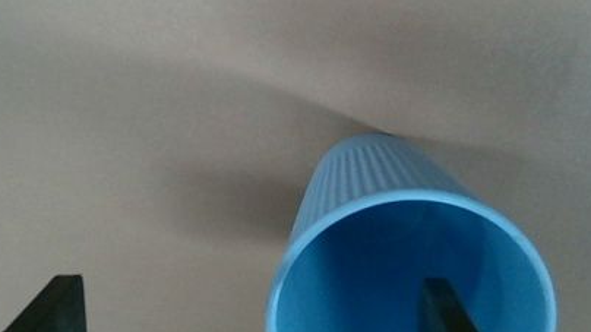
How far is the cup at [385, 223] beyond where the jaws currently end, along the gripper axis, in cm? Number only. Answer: 9.5
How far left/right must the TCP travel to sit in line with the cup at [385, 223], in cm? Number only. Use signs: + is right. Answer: 5.5
